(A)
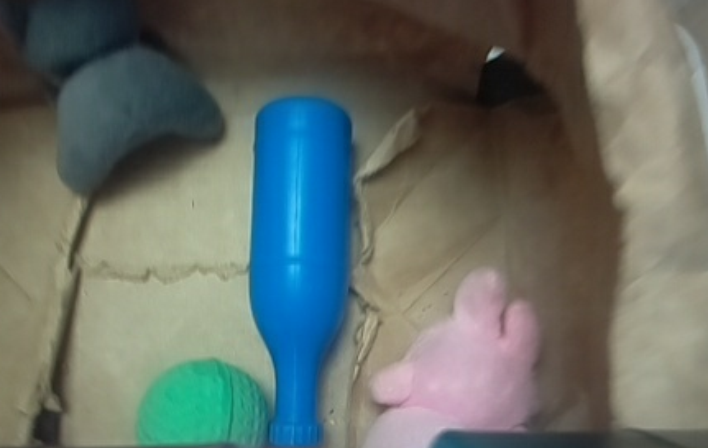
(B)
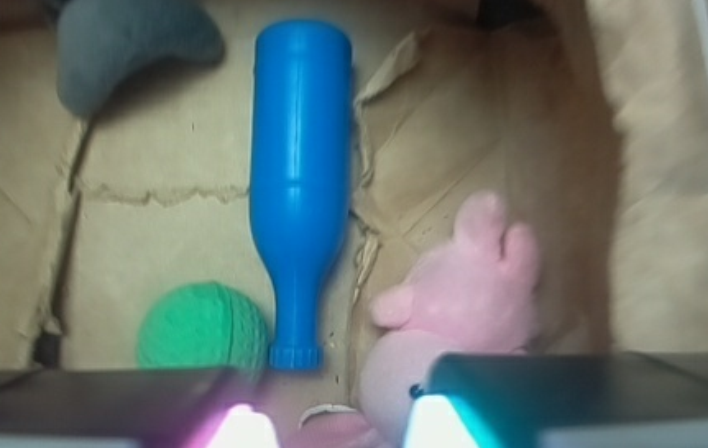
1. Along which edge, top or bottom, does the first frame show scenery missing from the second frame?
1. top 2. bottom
1
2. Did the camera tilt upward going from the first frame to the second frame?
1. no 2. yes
1
